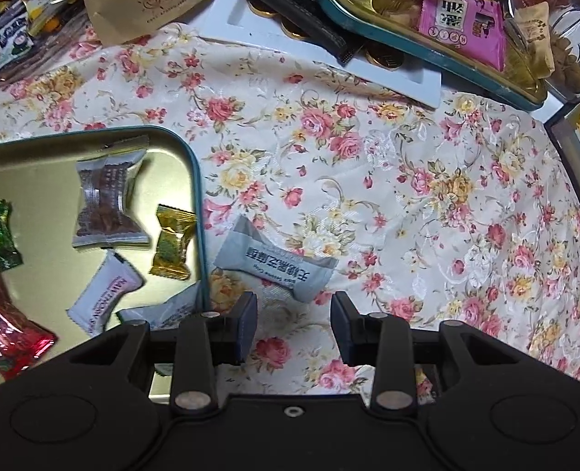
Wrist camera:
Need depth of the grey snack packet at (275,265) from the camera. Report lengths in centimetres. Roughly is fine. 24 cm
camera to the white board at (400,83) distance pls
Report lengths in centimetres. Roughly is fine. 28 cm
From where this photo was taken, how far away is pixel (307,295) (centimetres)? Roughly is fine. 25 cm
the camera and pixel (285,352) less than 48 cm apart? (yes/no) yes
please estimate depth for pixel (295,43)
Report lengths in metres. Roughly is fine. 0.26 m
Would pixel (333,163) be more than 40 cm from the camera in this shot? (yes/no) no
